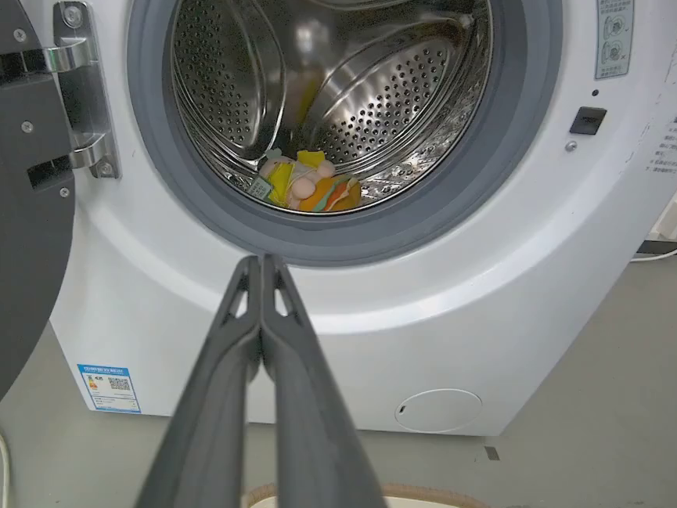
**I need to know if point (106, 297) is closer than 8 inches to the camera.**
No

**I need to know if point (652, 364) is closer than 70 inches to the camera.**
Yes

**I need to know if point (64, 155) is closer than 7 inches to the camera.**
No

